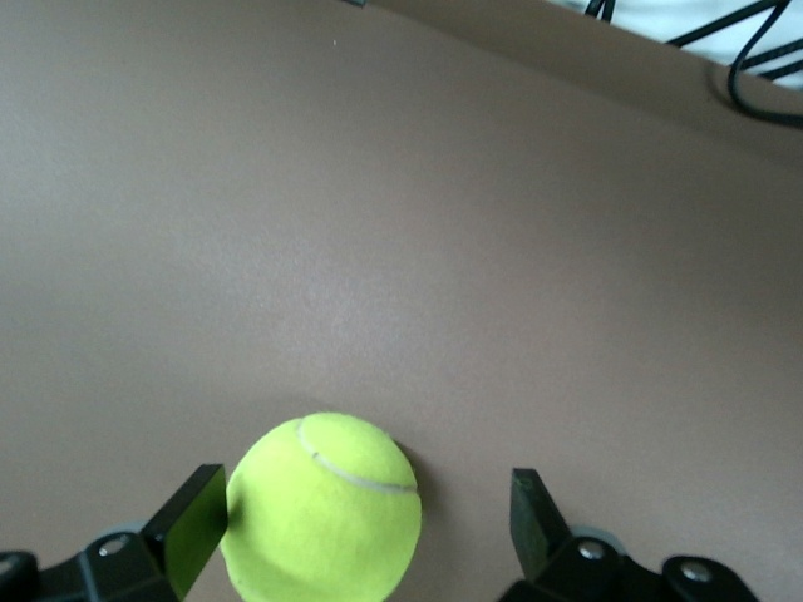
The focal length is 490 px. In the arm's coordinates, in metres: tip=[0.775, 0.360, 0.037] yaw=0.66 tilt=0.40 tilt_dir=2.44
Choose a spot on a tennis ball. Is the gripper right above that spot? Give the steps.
Tennis ball: at (324, 502)
Spot straight below the gripper: (372, 479)
Offset right in the image: about -0.012 m
Offset up in the image: about -0.004 m
Image right, in the arm's axes = (cos(yaw), sin(yaw)) = (cos(0.66), sin(0.66)) = (0.790, 0.613)
Image up, in the arm's axes = (-sin(yaw), cos(yaw)) = (-0.613, 0.790)
Move = offset right * image right + offset up * image up = -0.012 * (0.790, 0.613) + (-0.004) * (-0.613, 0.790) = (-0.007, -0.011) m
Target = tip + move = (0.775, 0.360) + (-0.007, -0.011) = (0.768, 0.349) m
Length of the move = sqrt((-0.007)^2 + (-0.011)^2) = 0.013 m
Lined up (within 0.02 m)? 0.013 < 0.02, so yes
